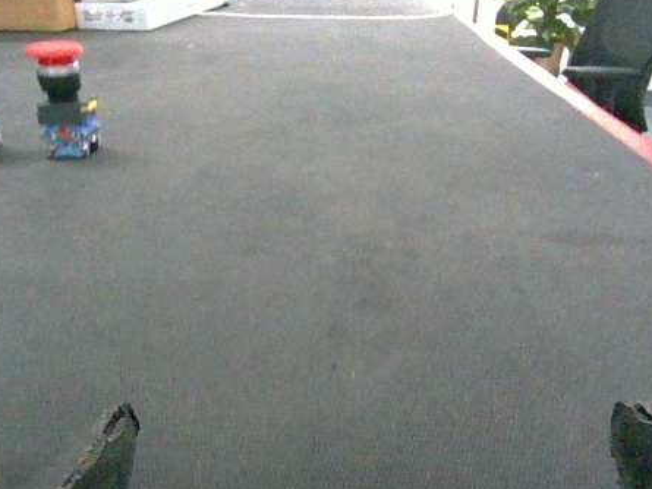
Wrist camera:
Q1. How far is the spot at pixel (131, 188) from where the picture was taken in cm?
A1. 39.7 centimetres, roughly.

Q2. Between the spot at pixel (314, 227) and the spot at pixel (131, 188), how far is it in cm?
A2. Just about 13.6 centimetres.

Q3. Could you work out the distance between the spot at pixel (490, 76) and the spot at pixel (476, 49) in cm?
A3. It comes to 23.8 centimetres.

